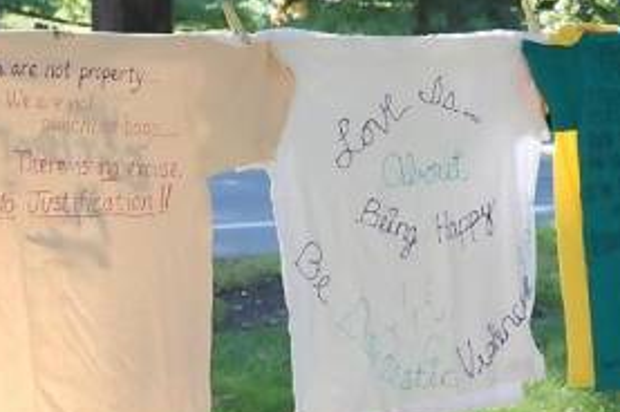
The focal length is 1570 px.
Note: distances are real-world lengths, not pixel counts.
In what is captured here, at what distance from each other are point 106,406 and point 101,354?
0.14 m

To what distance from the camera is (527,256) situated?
15.6ft

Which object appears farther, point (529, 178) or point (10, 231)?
point (529, 178)

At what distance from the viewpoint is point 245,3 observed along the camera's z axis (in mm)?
32649

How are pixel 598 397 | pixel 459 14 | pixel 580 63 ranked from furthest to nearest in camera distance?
pixel 459 14, pixel 598 397, pixel 580 63

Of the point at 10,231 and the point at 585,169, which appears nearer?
the point at 10,231

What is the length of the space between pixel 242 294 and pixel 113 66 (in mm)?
5227

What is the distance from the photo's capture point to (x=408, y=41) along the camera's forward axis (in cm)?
437

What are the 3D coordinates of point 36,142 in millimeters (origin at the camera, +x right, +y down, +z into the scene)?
(-673, -157, 3835)

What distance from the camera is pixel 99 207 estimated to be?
3952 mm

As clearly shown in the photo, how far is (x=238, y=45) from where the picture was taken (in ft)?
13.3

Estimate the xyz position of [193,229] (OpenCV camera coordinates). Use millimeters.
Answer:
(-303, 61, 4085)

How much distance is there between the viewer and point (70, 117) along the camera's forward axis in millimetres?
3883

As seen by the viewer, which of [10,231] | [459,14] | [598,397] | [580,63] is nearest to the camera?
[10,231]

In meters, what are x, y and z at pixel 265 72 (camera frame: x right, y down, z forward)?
(-0.12, -0.35, 4.13)

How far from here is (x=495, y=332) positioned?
469cm

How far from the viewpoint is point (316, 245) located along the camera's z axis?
14.0 ft

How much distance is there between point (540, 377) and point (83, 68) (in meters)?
1.80

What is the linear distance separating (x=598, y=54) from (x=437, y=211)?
0.69m

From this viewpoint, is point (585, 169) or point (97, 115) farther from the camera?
point (585, 169)

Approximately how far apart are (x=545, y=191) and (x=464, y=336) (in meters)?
9.87

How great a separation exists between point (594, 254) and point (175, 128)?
143 cm

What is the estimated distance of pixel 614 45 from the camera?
471 centimetres
